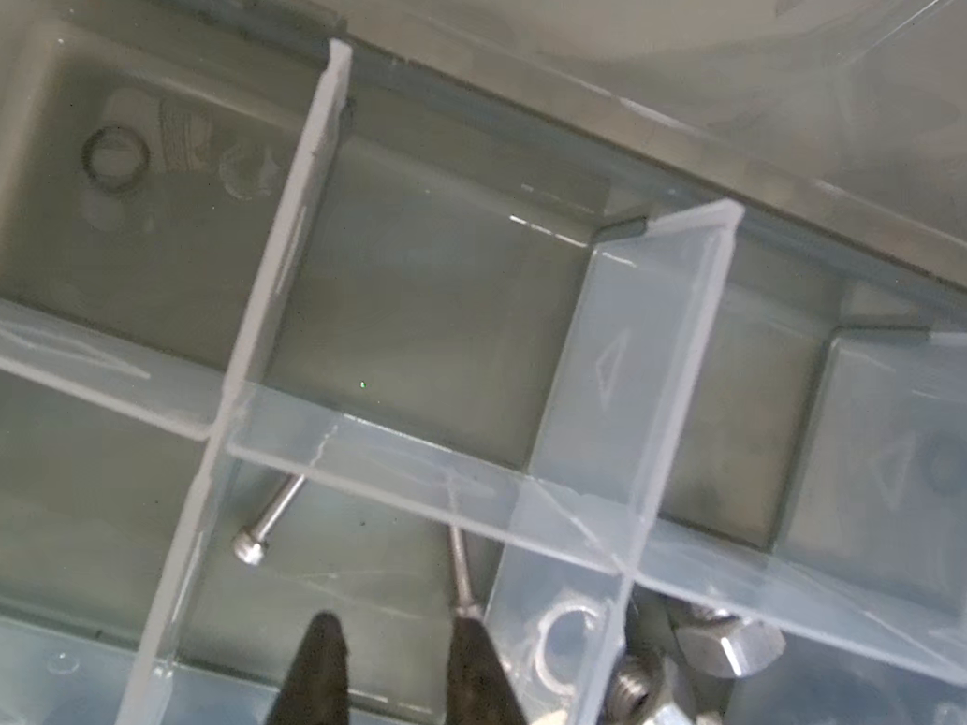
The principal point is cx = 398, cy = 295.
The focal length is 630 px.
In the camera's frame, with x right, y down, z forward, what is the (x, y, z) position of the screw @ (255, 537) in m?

-0.035, 0.053, 0.151

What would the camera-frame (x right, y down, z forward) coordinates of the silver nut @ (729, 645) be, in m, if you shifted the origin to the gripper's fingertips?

0.076, 0.023, 0.049

